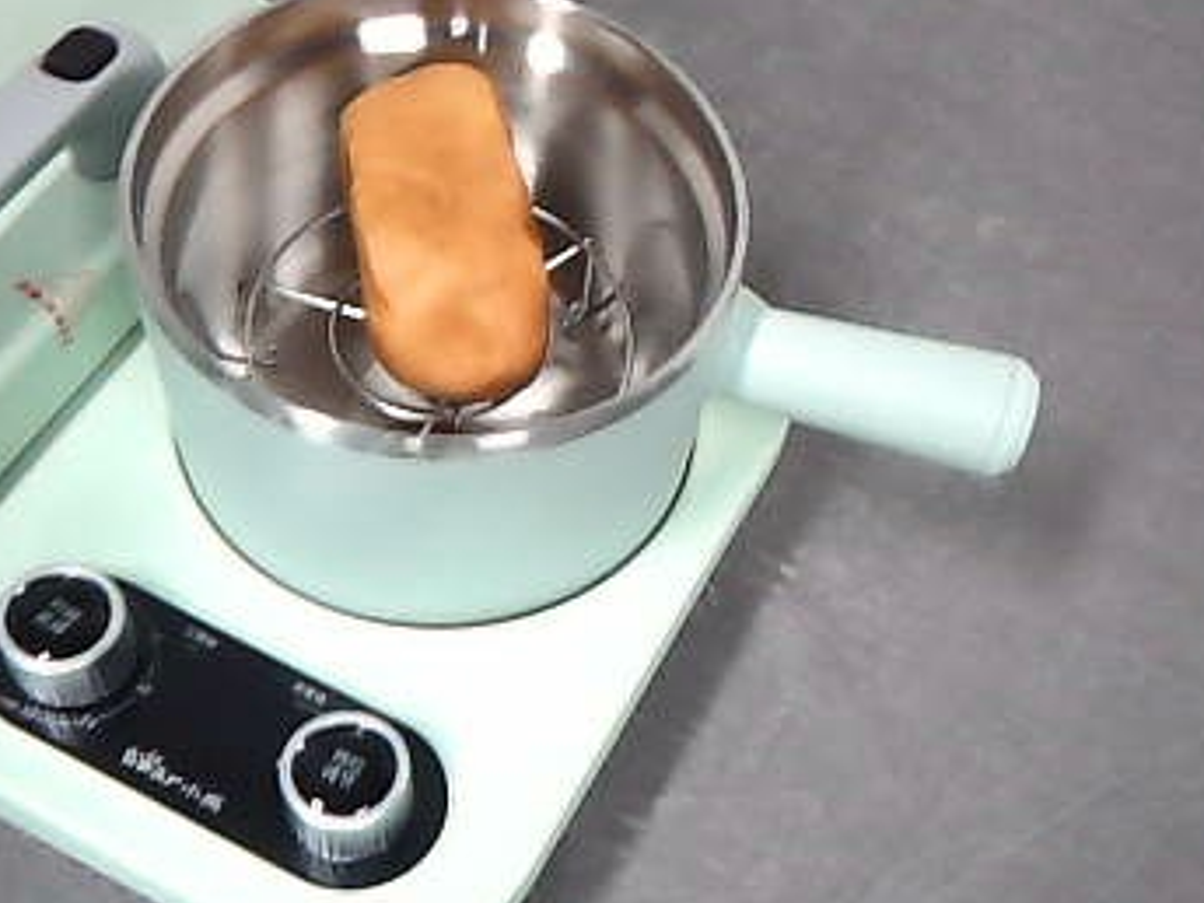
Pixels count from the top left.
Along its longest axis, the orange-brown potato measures 9.0 cm.
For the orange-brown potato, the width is 4.3 cm.
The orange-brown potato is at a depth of 39.3 cm.
